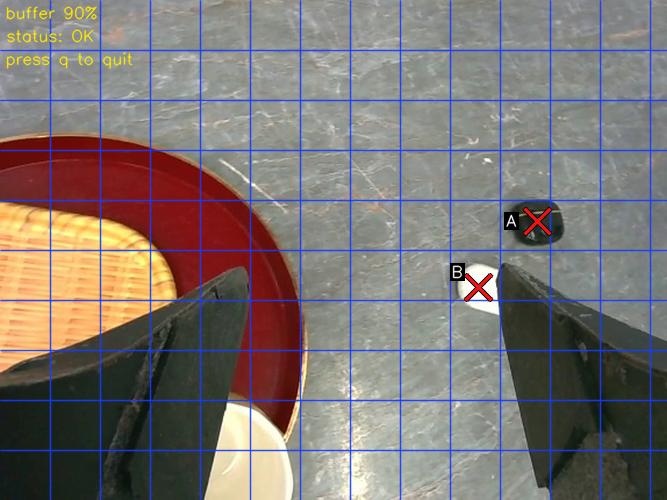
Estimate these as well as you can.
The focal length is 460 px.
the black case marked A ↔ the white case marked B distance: 0.095 m
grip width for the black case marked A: 0.053 m
